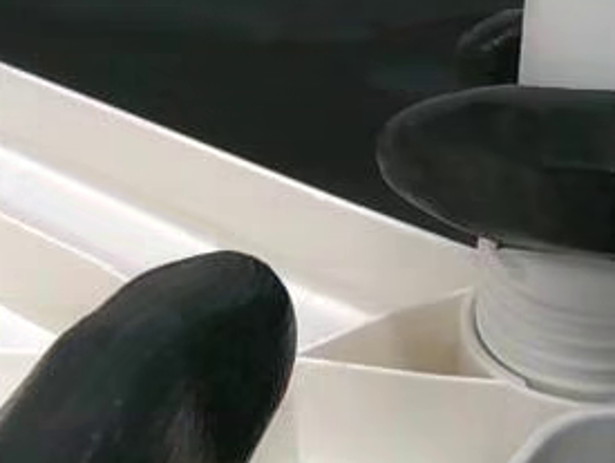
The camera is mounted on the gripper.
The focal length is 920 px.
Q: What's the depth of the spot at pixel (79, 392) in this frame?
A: about 7.0 cm
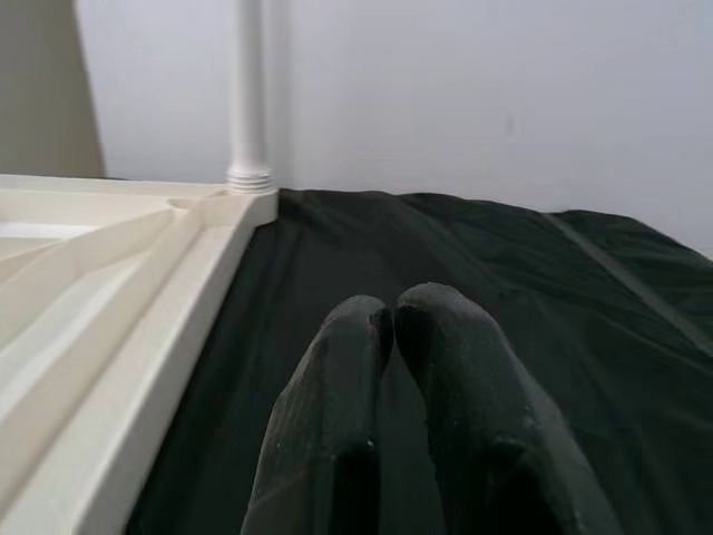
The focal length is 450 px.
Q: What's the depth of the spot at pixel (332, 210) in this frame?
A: about 47.8 cm
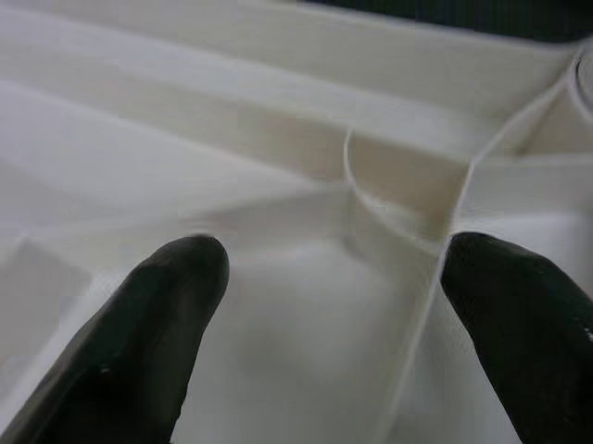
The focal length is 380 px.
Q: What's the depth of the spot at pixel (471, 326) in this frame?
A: about 8.5 cm
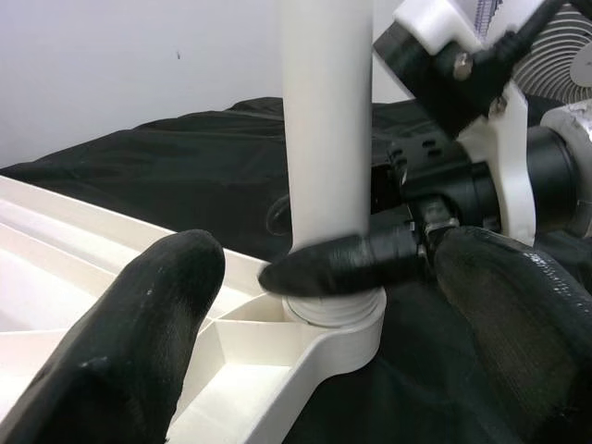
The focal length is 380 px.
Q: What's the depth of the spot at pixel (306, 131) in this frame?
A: about 14.9 cm
